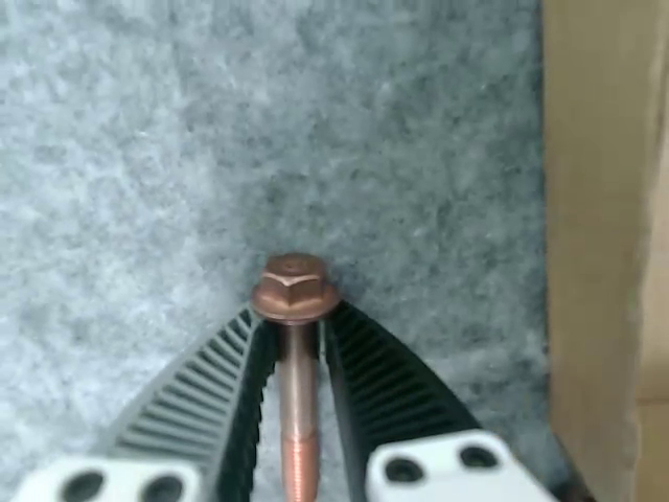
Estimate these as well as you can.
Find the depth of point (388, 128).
10.8cm
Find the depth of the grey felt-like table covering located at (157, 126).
10.8cm
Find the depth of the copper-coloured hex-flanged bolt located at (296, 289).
10.7cm
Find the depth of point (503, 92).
10.5cm
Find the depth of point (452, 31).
10.2cm
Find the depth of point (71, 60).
10.4cm
